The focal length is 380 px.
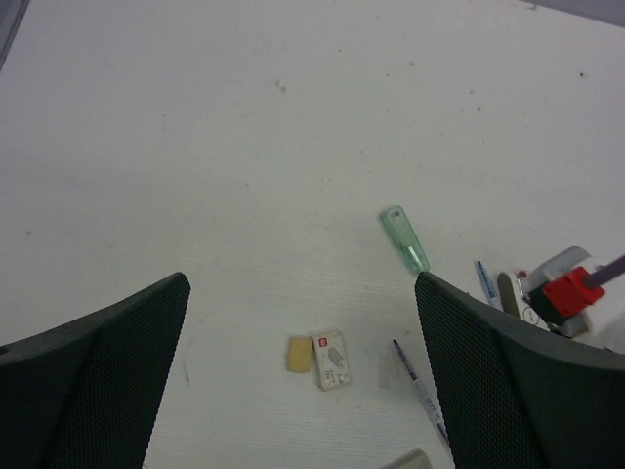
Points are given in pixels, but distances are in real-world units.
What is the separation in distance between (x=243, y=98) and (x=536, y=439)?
17.75 inches

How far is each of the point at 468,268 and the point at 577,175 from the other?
21.8cm

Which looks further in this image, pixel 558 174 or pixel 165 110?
pixel 558 174

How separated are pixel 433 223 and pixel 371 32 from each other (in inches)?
10.71

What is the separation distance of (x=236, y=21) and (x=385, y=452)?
1.734ft

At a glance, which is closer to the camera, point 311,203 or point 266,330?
point 266,330

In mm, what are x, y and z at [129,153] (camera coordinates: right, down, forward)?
(-207, -91, 413)

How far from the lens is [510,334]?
3.33 inches

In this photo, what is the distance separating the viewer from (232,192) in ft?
1.382

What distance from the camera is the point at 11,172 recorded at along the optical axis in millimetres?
388

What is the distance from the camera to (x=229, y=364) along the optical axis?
37.6cm

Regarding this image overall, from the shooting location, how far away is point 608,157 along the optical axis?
522mm

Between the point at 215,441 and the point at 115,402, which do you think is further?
the point at 215,441

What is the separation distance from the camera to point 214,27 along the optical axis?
47.0 centimetres

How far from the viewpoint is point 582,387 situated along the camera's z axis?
0.062 m

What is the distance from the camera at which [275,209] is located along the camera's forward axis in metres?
0.425

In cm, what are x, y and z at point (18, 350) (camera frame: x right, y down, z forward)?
(-6.2, 2.3, 7.8)
